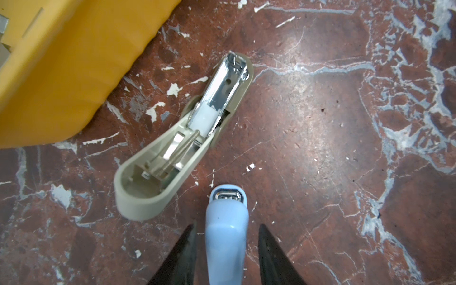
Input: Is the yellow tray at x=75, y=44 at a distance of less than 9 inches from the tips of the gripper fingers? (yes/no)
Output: yes
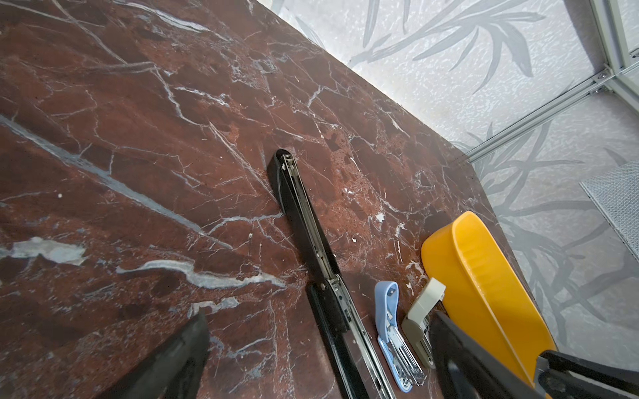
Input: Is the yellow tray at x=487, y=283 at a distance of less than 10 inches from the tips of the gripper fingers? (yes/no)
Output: no
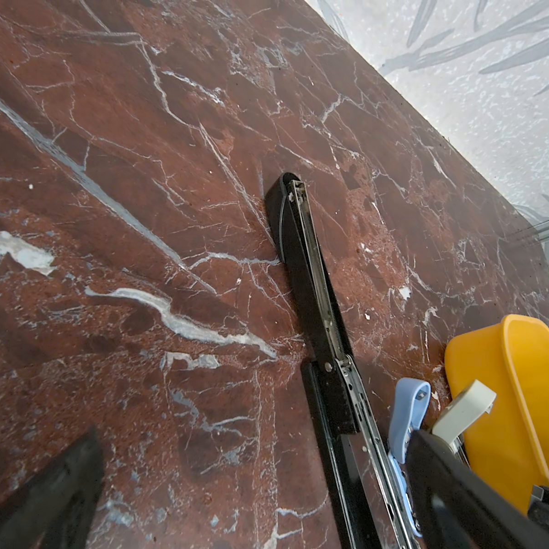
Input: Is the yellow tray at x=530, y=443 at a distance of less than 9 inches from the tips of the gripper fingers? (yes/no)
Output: no
